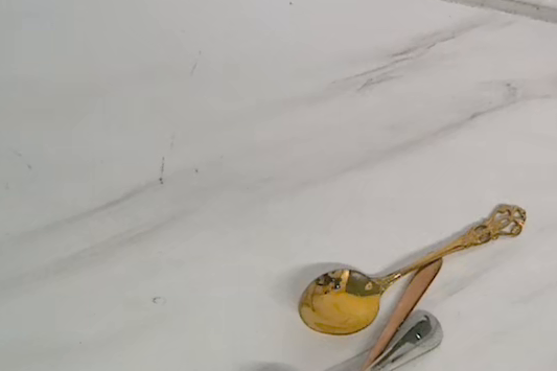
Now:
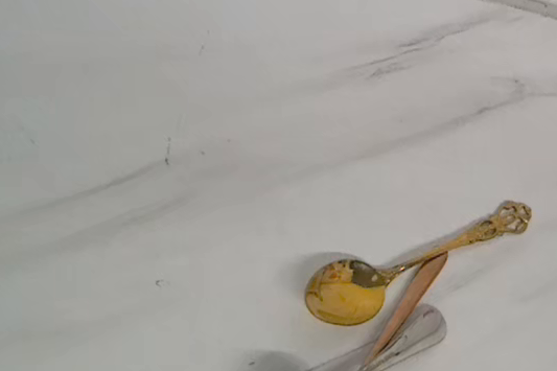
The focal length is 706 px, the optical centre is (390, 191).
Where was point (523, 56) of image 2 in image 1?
[514, 60]
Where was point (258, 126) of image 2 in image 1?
[251, 142]
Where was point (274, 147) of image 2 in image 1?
[267, 161]
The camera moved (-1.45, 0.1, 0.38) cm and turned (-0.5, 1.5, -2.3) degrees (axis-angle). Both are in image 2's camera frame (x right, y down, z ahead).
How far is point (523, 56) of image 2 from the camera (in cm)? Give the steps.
Match in image 1: (514, 60)
Lens distortion: small, but non-square pixels can throw off triangulation
Depth ~ 49.5 cm
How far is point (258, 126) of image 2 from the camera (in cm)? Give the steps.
Match in image 1: (251, 142)
Lens distortion: small
With the camera's turn undone = (251, 142) rotated by (0.5, -1.5, 2.3) degrees = (234, 130)
Parallax in x = 234 - 258 = -24 px
Pixels from centre = 234 - 390 = -156 px
Depth = (focal length * move right - pixels from centre * move ahead) / parallax = (706 * (-1.45) - (-156) * 0.38) / (-24) = (-1023.7 - (-59.28)) / (-24) = -964.42 / (-24) = 40.2 cm
